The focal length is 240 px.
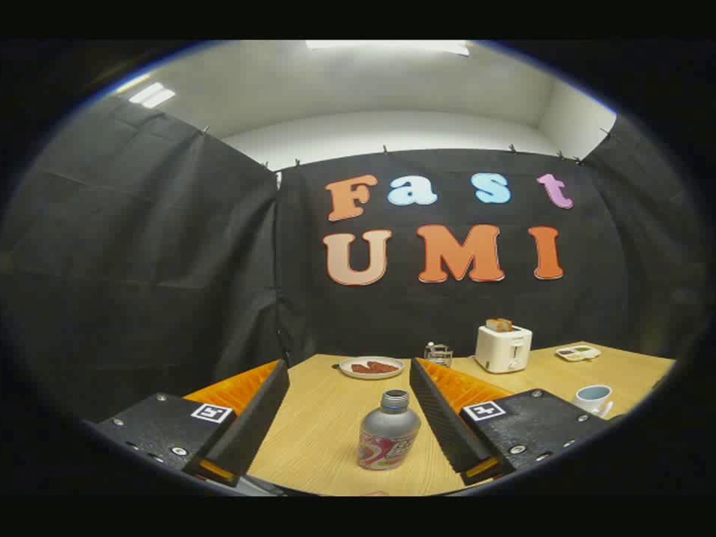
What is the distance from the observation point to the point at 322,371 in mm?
705

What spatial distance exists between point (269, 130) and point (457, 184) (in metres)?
1.921

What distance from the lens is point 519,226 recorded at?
2.772ft

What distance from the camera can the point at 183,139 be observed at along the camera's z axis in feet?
2.336

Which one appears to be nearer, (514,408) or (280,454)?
(514,408)

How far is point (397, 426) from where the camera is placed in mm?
211

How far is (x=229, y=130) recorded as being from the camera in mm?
1859

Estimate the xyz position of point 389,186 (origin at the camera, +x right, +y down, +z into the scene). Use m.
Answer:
(0.153, -0.440, 1.084)

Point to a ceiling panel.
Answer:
(388, 46)

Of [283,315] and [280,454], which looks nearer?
[280,454]

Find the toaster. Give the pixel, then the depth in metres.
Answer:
(503, 348), 0.532 metres

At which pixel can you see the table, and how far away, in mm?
[320,432], 327 mm

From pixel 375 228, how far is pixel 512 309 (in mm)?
699

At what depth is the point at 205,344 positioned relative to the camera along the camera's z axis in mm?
756

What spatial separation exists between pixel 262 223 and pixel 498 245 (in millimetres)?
1102

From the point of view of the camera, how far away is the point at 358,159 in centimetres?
116.8

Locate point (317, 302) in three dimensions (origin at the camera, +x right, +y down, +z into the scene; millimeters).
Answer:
(-187, 179, 1106)

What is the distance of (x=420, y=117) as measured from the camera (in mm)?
1399

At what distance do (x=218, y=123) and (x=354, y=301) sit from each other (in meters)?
2.399

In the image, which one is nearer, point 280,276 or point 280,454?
point 280,454
